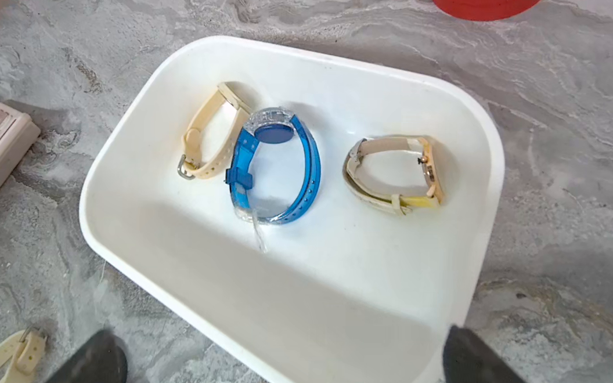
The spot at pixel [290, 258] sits 275 mm from the camera.
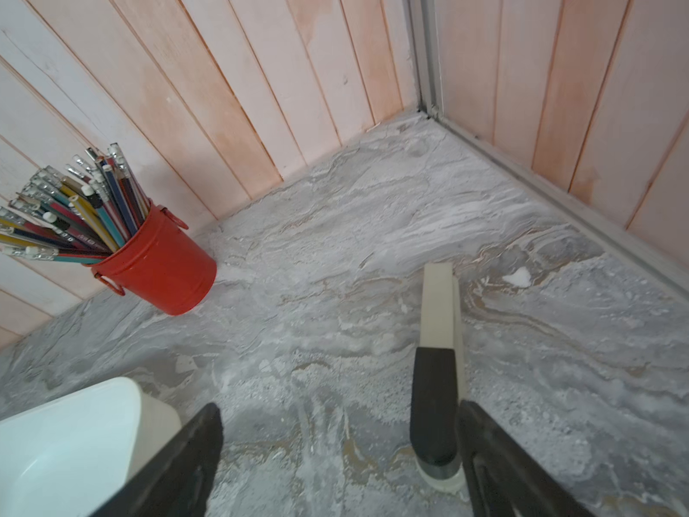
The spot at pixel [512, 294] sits 253 mm from the camera.
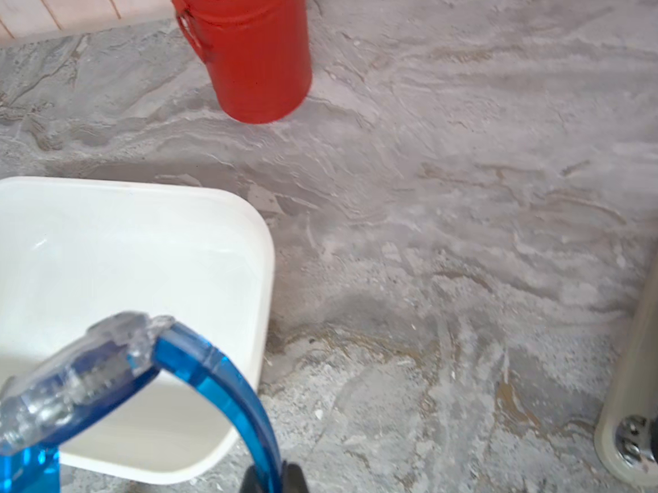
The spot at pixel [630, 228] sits 299 mm from the camera.
